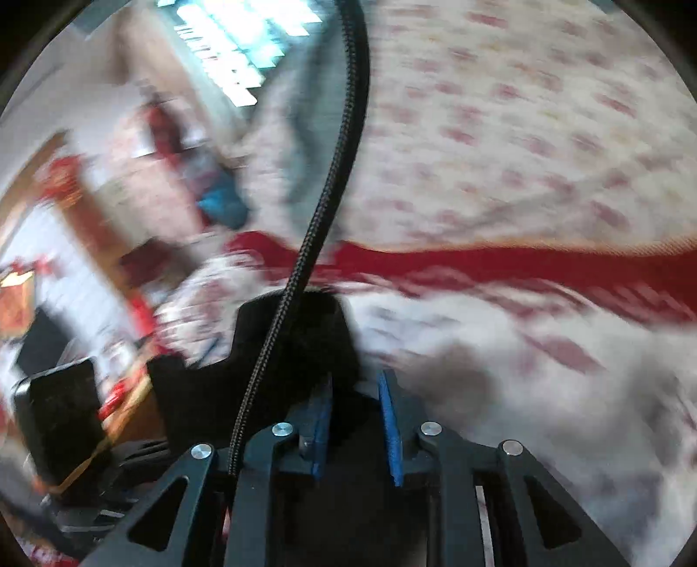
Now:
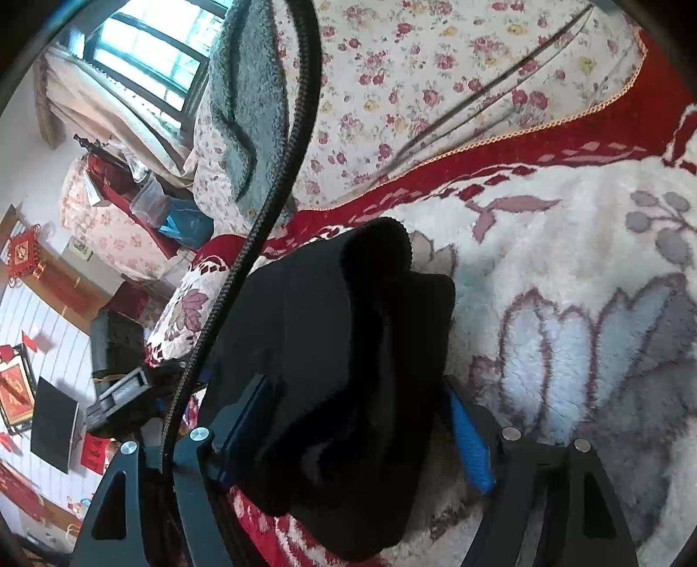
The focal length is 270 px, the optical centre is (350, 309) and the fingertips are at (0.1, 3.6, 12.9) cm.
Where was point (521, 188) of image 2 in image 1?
[573, 330]
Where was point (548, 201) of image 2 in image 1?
[592, 361]
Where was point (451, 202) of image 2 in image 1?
[505, 318]
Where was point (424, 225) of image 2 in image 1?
[472, 336]
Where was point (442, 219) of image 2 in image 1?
[488, 336]
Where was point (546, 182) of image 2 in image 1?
[597, 332]
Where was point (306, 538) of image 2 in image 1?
out of view
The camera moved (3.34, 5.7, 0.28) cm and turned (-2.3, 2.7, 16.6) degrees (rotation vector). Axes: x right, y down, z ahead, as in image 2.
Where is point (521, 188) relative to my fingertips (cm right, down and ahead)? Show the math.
Same point in image 1: (573, 330)
Lens distortion: too large to triangulate
Depth by eye ≈ 17.0 cm
Right of the camera ≈ 13.9 cm
Down from the camera ≈ -9.8 cm
From the fingertips = (right, down, depth) − fingertips = (13.9, -9.8, 17.0) − (0.1, 3.6, 12.9) = (13.8, -13.4, 4.1) cm
Between the fingers? no
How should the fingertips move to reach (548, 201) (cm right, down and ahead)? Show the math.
Same point in image 1: (592, 361)
Lens distortion: too large to triangulate
Depth by eye ≈ 14.1 cm
Right of the camera ≈ 14.0 cm
Down from the camera ≈ -7.6 cm
From the fingertips = (right, down, depth) − fingertips = (14.0, -7.6, 14.1) − (0.1, 3.6, 12.9) = (13.9, -11.2, 1.2) cm
Between the fingers? no
